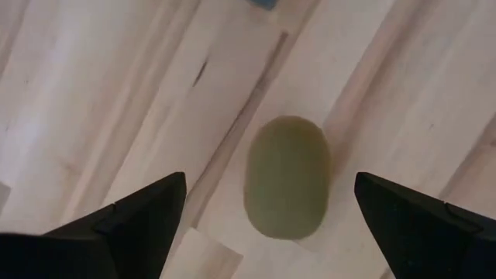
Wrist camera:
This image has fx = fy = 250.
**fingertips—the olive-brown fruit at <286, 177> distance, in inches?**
Close to 0.8 inches.

